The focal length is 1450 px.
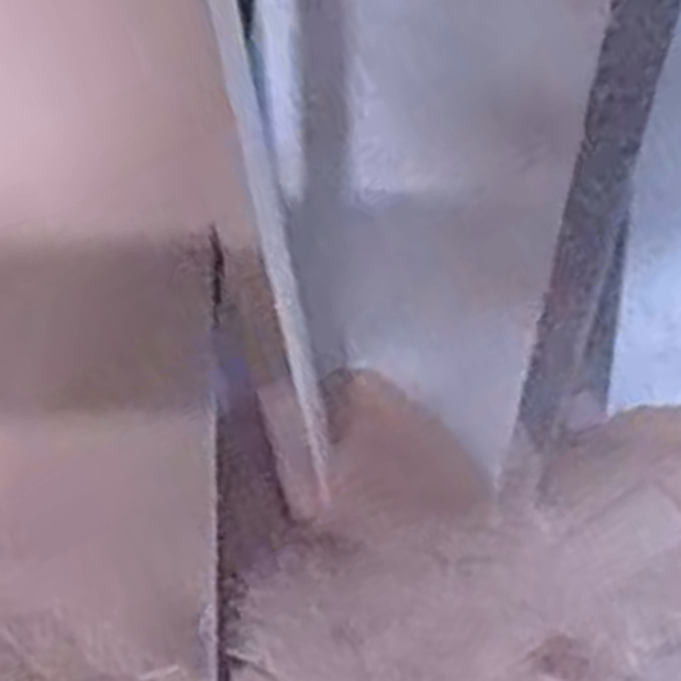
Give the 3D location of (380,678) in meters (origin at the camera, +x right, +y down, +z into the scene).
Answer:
(0.037, 0.306, 1.311)

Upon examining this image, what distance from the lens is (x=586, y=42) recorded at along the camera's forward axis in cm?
118.4

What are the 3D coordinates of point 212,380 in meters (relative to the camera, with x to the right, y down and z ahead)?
(-0.107, 0.034, 1.217)

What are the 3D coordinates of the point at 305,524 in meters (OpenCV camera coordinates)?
(-0.030, 0.161, 1.268)

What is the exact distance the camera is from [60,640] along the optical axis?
47.92 inches

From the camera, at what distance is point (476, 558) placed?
133.5cm

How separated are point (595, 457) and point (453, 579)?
0.605 ft

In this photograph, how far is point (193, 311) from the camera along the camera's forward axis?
1.211 meters

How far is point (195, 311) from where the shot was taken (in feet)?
3.973

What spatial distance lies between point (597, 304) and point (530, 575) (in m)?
0.259

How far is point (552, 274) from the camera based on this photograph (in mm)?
1268

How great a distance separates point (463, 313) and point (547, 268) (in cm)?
8.6

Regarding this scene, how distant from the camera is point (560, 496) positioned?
136.2 centimetres

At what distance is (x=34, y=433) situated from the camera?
122.3 cm

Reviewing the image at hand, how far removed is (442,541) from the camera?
1340 mm

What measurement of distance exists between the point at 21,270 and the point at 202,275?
0.493ft
